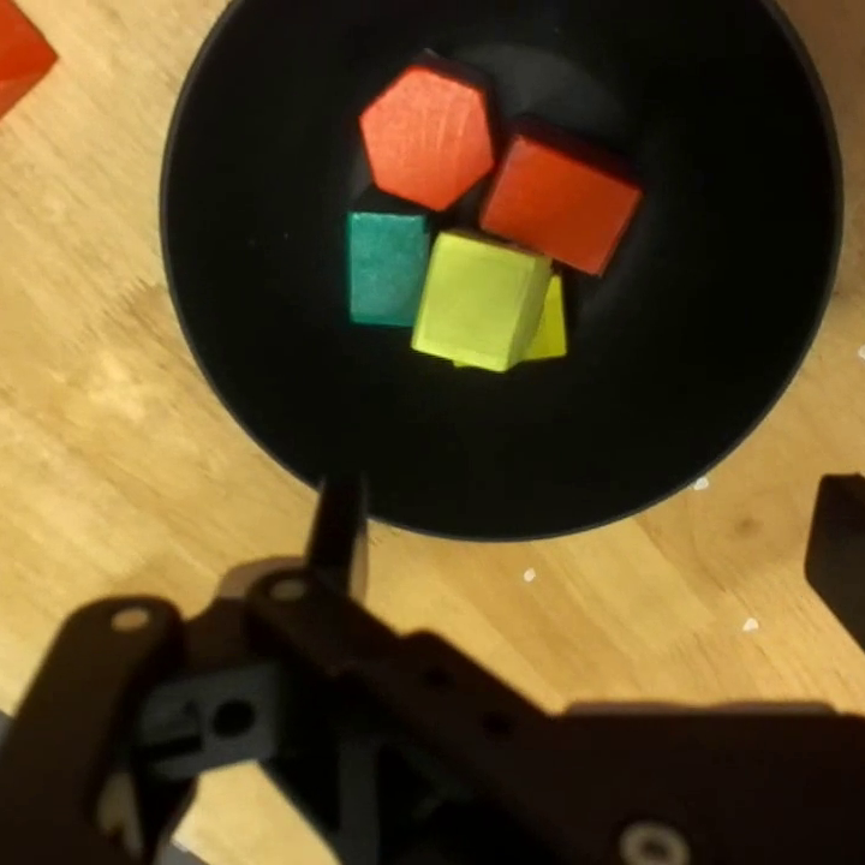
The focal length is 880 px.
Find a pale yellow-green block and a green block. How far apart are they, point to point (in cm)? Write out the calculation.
Pale yellow-green block: pixel (477, 302), depth ≈ 25.4 cm
Green block: pixel (388, 270), depth ≈ 26.0 cm
Offset across the image ≈ 2.8 cm
Depth offset = 26.0 − 25.4 = 0.6 cm
Total distance = √(offset across the image² + depth offset²) = √(2.8² + 0.6²) = 2.9 cm
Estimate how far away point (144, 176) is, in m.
0.29
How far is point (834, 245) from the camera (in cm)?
21.2
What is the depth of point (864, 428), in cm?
31.1
